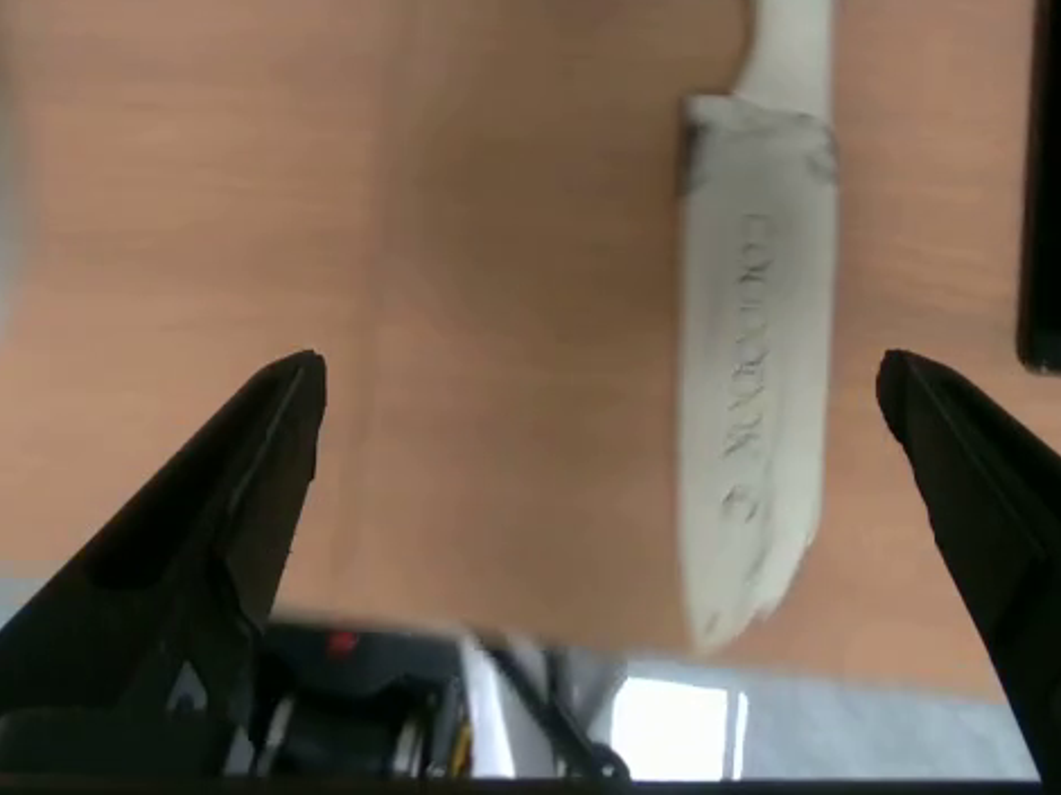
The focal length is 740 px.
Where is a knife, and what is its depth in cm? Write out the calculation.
Pixel: (759, 389)
Edge pixels: (683, 316), (835, 318)
Apparent span = √((835 − 683)² + (318 − 316)²) = 152 px
Physical span ≈ 4.7 cm
Depth = focal length × physical span / apparent span = 740 × 4.7 / 152 = 22.9 cm
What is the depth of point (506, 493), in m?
0.224
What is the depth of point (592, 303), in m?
0.227
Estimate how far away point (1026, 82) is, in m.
0.218
